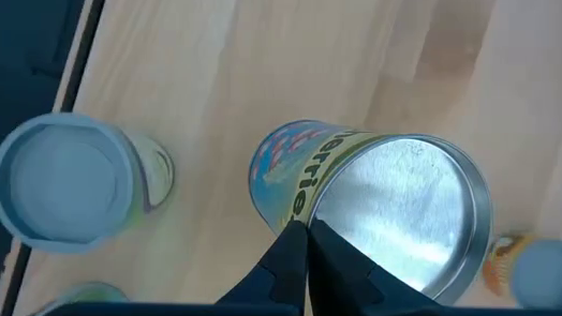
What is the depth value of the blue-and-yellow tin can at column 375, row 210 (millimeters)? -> 123 mm
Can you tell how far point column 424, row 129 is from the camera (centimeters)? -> 29.8 cm
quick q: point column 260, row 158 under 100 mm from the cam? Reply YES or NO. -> NO
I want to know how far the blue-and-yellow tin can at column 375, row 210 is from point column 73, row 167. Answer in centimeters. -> 13.9 cm
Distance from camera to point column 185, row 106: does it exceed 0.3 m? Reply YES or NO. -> NO
